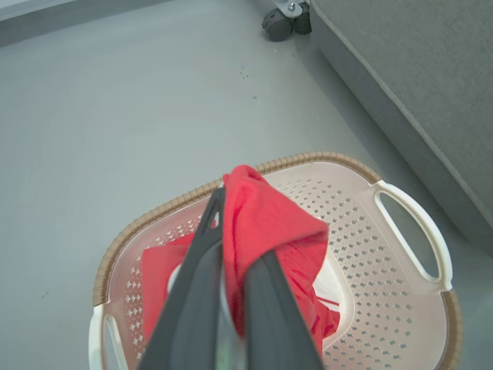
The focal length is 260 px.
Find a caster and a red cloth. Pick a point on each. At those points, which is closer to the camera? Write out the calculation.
Caster: pixel (278, 25), depth ≈ 52.2 cm
Red cloth: pixel (268, 223), depth ≈ 8.3 cm
Compare the depths: 8.3 < 52.2
Answer: red cloth
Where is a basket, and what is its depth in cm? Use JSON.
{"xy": [395, 341], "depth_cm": 26.4}
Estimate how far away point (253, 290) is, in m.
0.065
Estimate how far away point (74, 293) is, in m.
0.343
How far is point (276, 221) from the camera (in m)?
0.085
